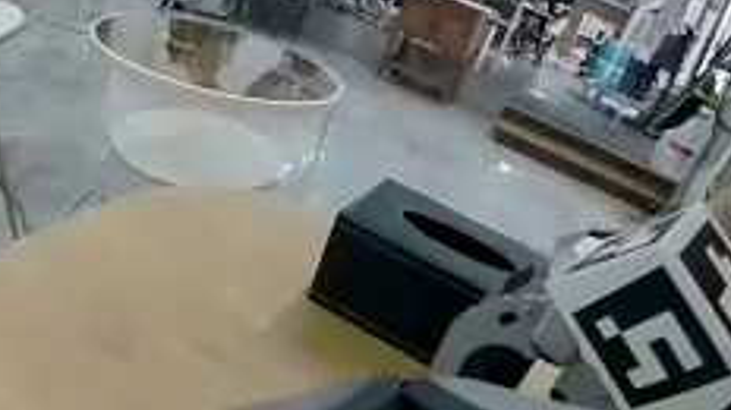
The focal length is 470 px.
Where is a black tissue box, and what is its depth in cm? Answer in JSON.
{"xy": [420, 272], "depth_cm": 37.8}
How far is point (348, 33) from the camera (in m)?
3.995
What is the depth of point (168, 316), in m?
0.344
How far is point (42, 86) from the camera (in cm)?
156.4
